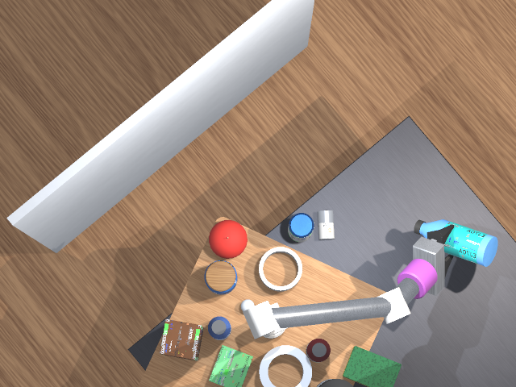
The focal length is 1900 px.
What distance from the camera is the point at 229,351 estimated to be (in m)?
4.078

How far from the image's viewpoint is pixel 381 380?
13.338ft

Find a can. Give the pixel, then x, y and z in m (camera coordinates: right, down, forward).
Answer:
(301,227), at (0.091, 0.072, 4.000)

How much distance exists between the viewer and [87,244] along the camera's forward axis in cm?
474.4

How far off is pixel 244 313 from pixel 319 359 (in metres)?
0.427

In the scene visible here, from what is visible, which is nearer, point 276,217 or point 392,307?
point 392,307

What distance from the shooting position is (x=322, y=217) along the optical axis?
13.470 feet

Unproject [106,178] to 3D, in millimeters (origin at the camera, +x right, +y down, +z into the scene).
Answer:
(-340, -33, 4261)

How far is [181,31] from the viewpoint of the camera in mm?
4797

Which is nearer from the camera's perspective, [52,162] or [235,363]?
[235,363]

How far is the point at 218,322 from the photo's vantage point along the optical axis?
13.033 feet

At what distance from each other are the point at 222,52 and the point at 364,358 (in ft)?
2.373

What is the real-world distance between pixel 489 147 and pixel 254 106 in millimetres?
599

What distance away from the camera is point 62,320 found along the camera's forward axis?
4.726 metres

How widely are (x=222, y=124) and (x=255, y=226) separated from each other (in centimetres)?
26.8

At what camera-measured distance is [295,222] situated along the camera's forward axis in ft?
13.126

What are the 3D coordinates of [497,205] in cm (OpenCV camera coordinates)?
(59.9, 2.9, 475.5)

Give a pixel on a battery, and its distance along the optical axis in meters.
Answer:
[326, 225], 4.102 meters

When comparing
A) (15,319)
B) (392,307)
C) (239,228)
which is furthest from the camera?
(15,319)
